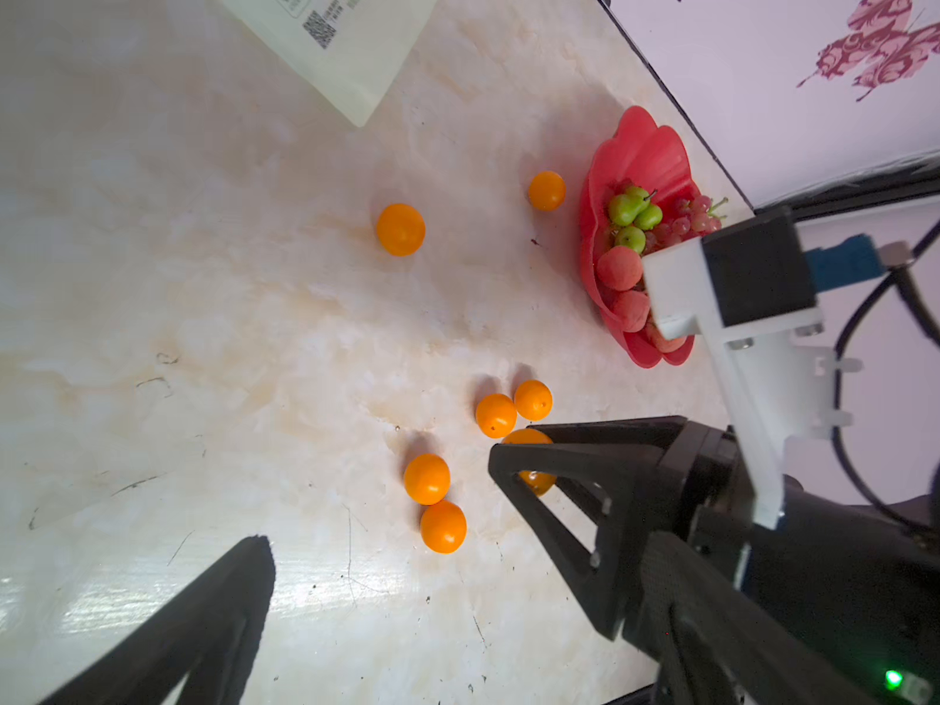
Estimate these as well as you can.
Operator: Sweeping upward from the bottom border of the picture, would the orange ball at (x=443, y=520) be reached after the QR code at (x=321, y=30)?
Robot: no
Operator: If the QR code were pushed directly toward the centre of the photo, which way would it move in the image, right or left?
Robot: right
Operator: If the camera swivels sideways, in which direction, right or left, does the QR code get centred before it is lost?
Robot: left
